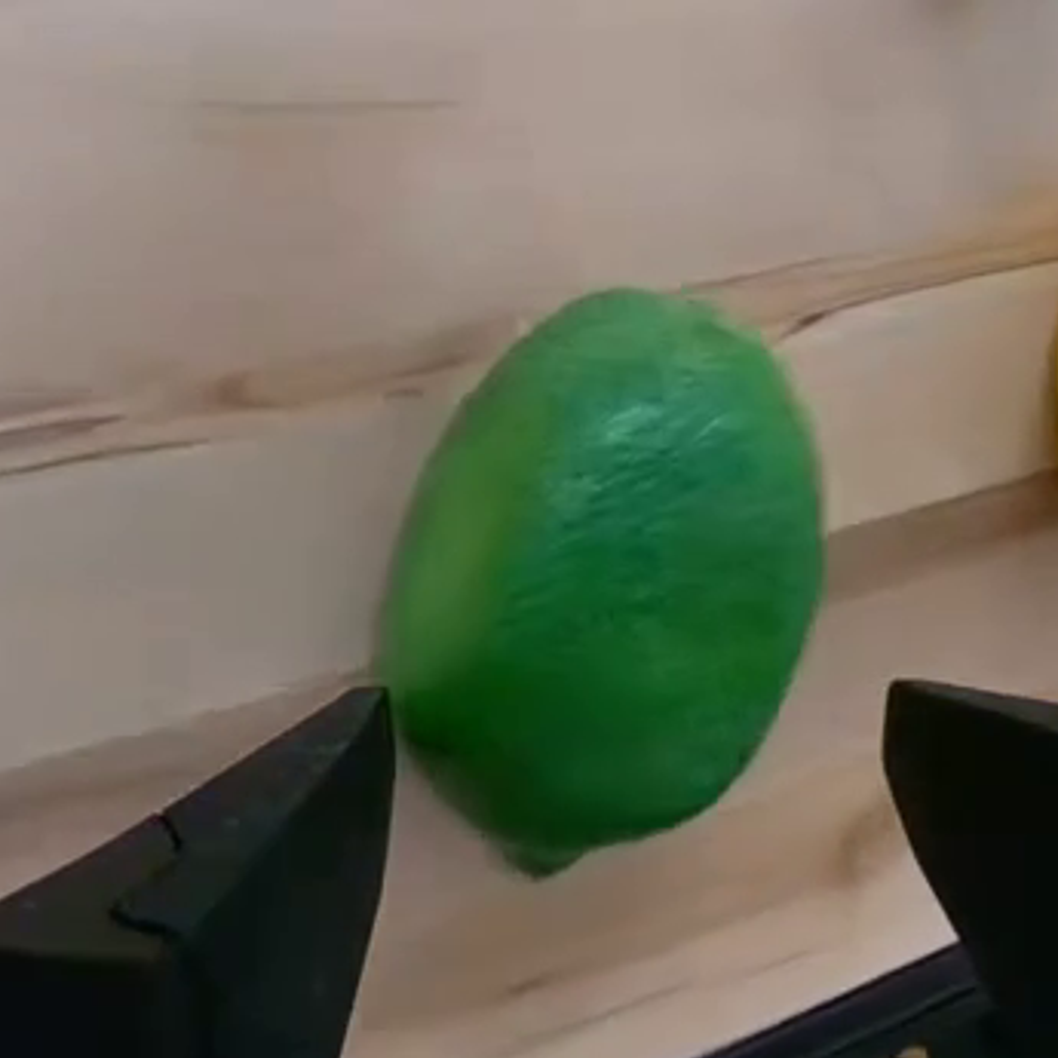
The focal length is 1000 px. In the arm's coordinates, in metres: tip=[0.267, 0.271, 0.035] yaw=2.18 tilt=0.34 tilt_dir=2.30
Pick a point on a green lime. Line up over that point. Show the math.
Green lime: at (611, 568)
Where the gripper would land: (639, 713)
Gap right in the image ≈ -0.003 m
Gap up in the image ≈ 0.017 m
Image right, in the arm's axes = (cos(yaw), sin(yaw)) = (cos(2.18), sin(2.18)) = (-0.572, 0.820)
Image up, in the arm's axes = (-sin(yaw), cos(yaw)) = (-0.820, -0.572)
Move = gap right × image right + gap up × image up = -0.003 × (-0.572, 0.820) + 0.017 × (-0.820, -0.572) = (-0.012, -0.012) m
Target = tip + move = (0.267, 0.271) + (-0.012, -0.012) = (0.255, 0.259) m
Distance to move = √((-0.012)² + (-0.012)²) = 0.017 m
Lined up before moving (within 0.02 m)? 0.017 < 0.02, so yes
